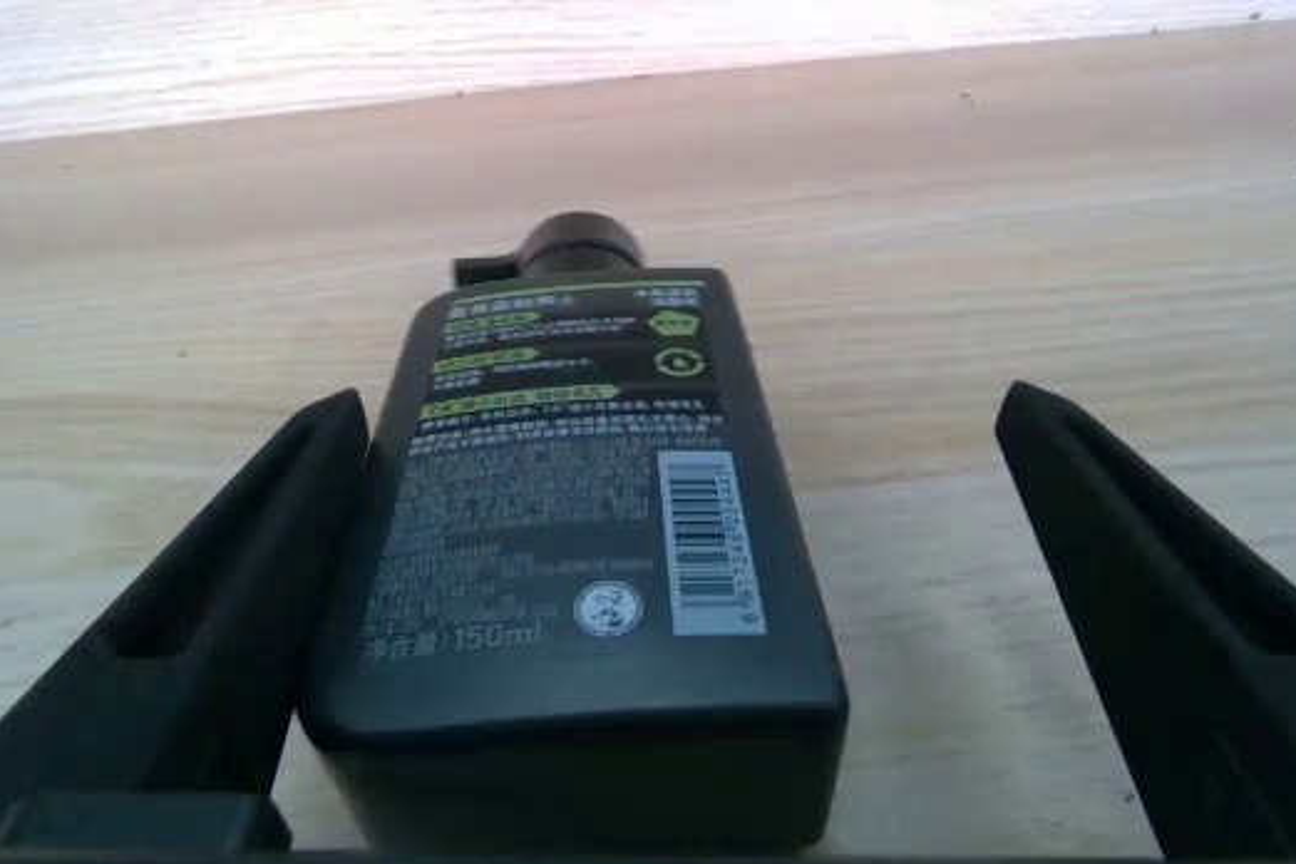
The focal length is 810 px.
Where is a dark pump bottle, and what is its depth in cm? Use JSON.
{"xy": [574, 693], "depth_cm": 8.6}
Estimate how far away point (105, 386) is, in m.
0.217
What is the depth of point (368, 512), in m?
0.109
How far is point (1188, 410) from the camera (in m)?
0.184
